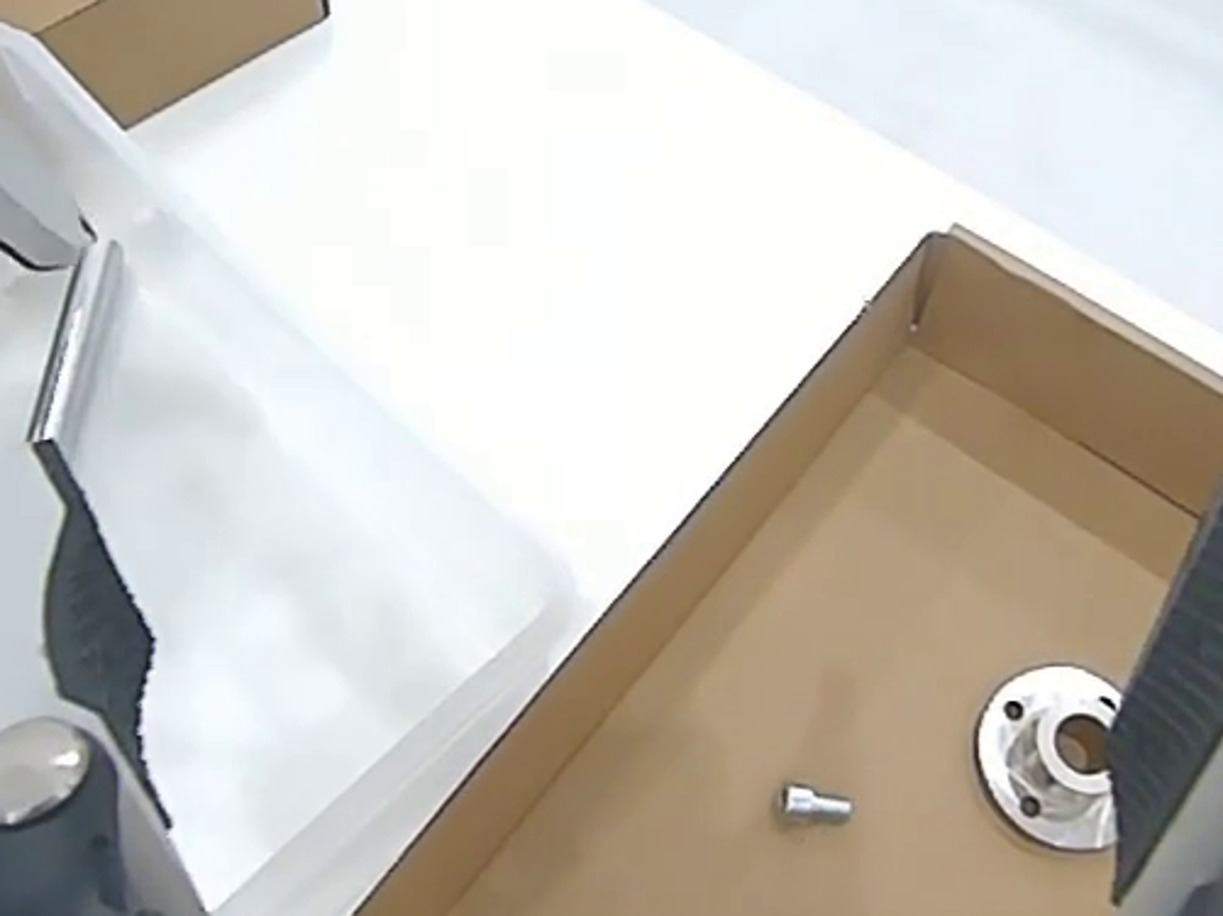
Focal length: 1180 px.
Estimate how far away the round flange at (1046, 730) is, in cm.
33.5
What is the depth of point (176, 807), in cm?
34.4
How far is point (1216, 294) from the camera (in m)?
1.007
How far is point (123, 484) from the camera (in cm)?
39.8
